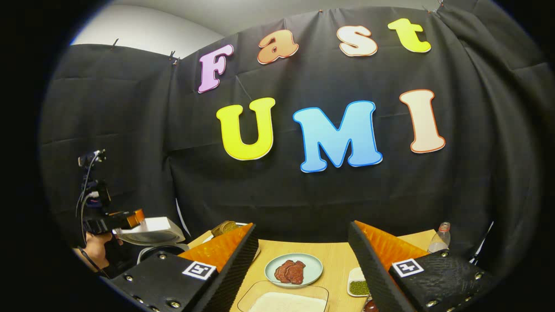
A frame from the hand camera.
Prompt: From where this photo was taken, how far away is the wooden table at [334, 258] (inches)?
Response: About 21.3 in

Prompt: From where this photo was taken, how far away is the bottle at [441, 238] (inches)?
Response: About 10.0 in

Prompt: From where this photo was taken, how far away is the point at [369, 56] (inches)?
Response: About 24.6 in

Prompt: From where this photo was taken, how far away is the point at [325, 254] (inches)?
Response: About 22.8 in

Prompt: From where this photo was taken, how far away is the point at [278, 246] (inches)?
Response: About 28.1 in

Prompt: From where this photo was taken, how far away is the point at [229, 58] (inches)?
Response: About 33.9 in

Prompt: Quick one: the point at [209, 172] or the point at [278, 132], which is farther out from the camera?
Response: The point at [209, 172]

